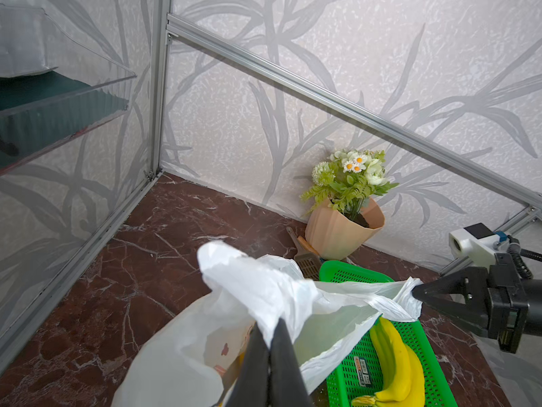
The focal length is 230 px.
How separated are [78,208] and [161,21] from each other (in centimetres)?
42.9

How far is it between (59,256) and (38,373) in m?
0.209

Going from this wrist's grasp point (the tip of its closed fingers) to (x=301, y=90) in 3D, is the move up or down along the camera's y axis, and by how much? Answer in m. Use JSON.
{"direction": "up", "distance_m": 0.320}

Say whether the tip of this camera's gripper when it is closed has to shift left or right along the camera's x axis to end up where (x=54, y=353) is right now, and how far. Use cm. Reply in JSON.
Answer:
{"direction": "left", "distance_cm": 34.5}

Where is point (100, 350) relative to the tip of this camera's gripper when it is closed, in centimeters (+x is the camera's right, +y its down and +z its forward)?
(-28.7, 18.3, 28.7)

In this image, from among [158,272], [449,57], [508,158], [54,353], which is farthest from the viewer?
[508,158]

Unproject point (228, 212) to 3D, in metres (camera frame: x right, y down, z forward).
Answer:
(-0.136, 0.026, 0.719)

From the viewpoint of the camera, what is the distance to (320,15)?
519 mm

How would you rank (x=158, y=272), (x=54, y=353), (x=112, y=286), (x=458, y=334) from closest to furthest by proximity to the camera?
(x=54, y=353) < (x=112, y=286) < (x=158, y=272) < (x=458, y=334)

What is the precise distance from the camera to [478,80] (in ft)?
1.877

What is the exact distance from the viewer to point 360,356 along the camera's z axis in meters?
0.551

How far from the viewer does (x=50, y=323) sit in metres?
0.384

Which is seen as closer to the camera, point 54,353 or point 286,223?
point 54,353

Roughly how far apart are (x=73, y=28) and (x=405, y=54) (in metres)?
0.664

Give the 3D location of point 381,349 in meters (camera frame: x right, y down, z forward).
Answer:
(0.265, 0.328, 0.549)

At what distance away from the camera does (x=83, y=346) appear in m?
0.379

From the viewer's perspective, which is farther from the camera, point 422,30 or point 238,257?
point 422,30

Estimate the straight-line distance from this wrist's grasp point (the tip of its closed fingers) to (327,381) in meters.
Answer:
0.421

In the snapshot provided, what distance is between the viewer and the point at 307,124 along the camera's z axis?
2.173 ft

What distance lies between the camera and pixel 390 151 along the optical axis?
694 millimetres

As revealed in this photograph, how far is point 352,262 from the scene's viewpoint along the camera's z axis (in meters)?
0.778

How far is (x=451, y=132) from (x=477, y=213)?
0.340m

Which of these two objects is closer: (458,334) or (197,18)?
(197,18)

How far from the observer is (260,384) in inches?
2.51

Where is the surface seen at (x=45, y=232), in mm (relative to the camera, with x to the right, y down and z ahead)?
(-415, 50, 414)

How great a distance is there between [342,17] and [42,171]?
656 mm

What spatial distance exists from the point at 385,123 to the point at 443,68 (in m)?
0.167
